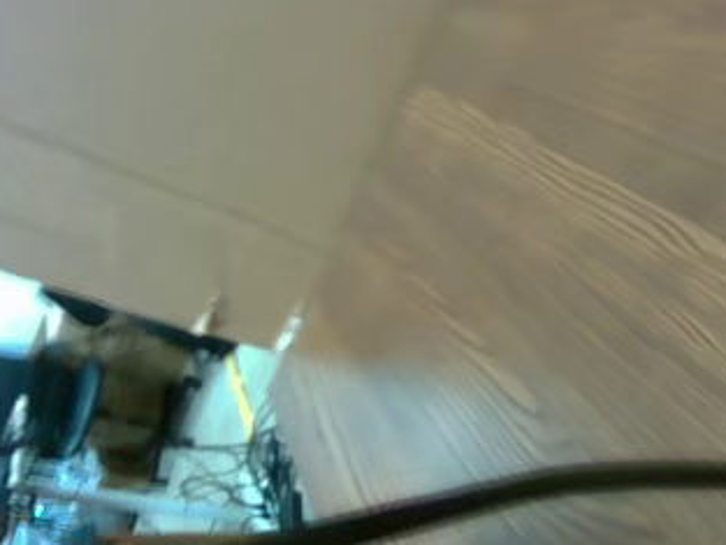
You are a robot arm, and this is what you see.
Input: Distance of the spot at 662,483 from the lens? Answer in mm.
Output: 404 millimeters
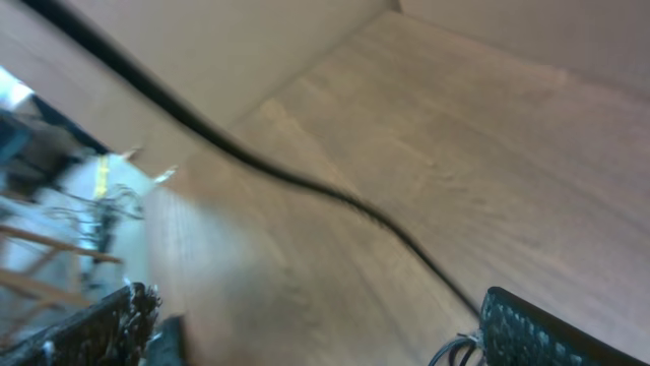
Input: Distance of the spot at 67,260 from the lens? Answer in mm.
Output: 2098 millimeters
